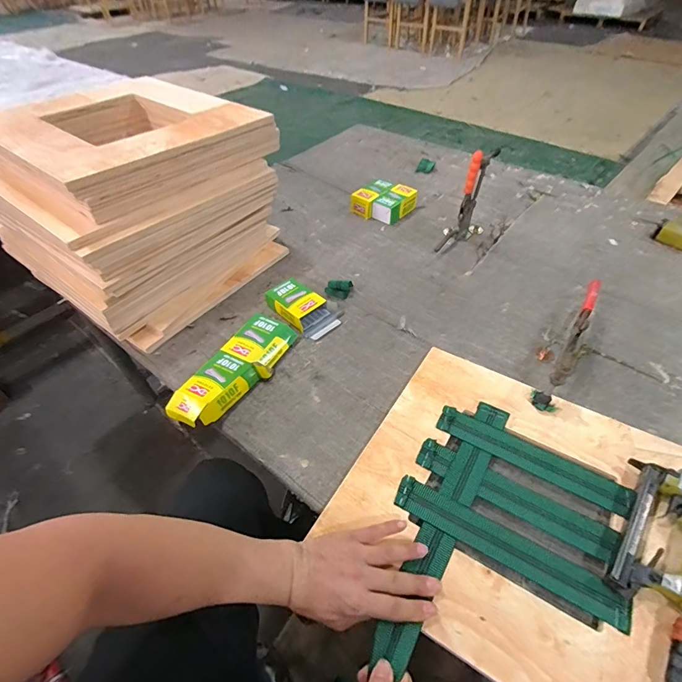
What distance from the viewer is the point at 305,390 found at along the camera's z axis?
0.69 m

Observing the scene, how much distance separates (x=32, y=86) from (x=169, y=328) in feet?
5.62

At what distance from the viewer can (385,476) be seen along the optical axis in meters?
0.56

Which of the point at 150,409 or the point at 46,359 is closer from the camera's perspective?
the point at 150,409

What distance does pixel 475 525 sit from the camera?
0.52 metres

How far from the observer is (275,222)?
1057 millimetres

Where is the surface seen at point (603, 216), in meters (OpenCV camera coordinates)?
(0.692, -0.328, 1.031)

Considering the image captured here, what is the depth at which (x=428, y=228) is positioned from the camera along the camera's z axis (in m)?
1.02

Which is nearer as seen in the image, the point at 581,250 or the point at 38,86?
the point at 581,250

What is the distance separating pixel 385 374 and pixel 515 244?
0.53 meters

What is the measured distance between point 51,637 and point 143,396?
1.11 meters

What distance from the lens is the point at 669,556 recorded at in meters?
0.48

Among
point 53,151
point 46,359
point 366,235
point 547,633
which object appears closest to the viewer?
point 547,633

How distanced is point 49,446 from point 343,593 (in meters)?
1.22

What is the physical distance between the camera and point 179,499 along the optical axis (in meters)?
0.53

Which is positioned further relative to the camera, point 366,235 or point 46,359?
point 46,359

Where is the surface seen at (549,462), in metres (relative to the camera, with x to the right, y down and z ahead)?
(0.306, 0.178, 0.575)

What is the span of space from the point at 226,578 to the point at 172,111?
3.140 ft

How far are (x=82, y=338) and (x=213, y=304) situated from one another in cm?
101.3

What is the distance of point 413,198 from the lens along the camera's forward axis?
1048 mm

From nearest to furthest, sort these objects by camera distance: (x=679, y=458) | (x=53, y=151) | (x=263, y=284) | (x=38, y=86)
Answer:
1. (x=679, y=458)
2. (x=53, y=151)
3. (x=263, y=284)
4. (x=38, y=86)

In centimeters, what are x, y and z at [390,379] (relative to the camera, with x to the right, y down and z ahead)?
(8.8, 6.9, 69.7)

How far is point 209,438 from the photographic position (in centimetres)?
120.1
